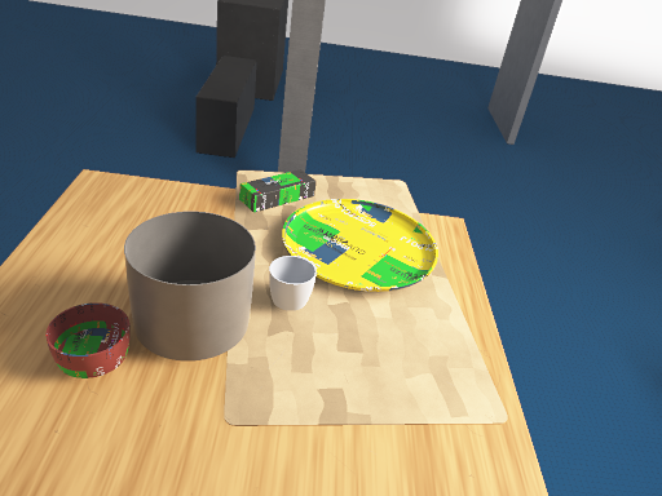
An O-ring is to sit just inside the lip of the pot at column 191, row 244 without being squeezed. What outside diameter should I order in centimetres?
11 cm

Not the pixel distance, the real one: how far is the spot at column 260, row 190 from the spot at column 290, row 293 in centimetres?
21 cm

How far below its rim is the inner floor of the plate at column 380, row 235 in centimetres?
1 cm

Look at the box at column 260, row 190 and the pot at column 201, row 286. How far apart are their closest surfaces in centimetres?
16 cm

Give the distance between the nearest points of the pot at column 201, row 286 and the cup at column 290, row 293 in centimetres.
2 cm

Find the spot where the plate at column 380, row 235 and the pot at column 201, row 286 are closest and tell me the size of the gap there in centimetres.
8 cm

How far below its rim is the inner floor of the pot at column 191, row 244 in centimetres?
8 cm

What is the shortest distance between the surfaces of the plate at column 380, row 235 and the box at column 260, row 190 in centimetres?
3 cm

